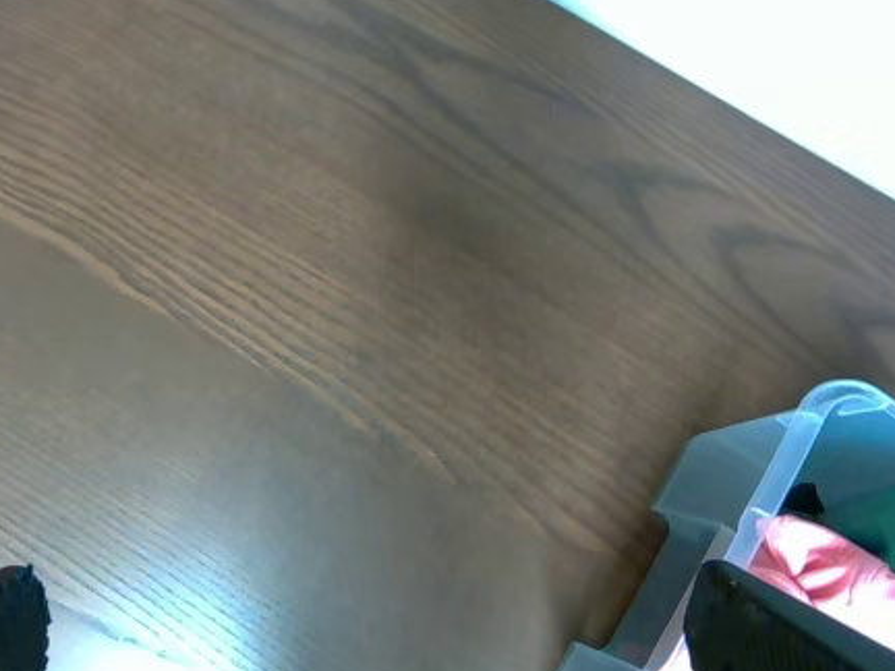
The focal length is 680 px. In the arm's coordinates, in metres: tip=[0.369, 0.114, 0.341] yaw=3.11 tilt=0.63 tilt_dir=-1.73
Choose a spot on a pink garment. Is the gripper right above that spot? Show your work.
Pink garment: at (811, 560)
Where the gripper would land: (296, 503)
Offset right in the image ~ 0.258 m
Offset up in the image ~ -0.024 m
Image right, in the arm's axes = (cos(yaw), sin(yaw)) = (cos(3.11), sin(3.11)) = (-1.000, 0.032)
Image up, in the arm's axes = (-sin(yaw), cos(yaw)) = (-0.032, -1.000)
Move = offset right * image right + offset up * image up = 0.258 * (-1.000, 0.032) + (-0.024) * (-0.032, -1.000) = (-0.257, 0.032) m
Target = tip + move = (0.369, 0.114) + (-0.257, 0.032) = (0.112, 0.146) m
Distance to move = sqrt((-0.257)**2 + 0.032**2) = 0.259 m
Lined up (within 0.02 m)? 0.259 >= 0.02, so no
